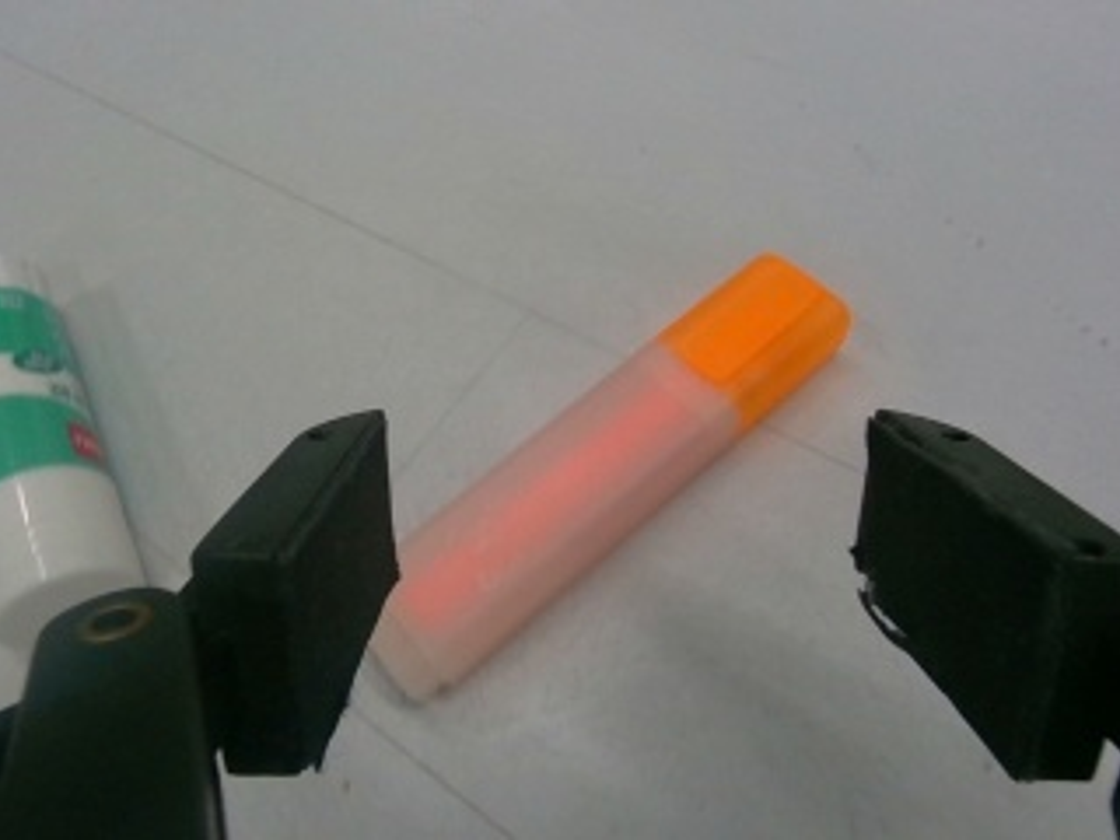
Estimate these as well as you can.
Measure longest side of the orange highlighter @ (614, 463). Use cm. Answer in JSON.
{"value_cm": 11.3}
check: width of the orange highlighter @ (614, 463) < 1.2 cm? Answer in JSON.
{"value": false}
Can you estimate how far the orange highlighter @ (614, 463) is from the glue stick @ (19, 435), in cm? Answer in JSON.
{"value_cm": 11.8}
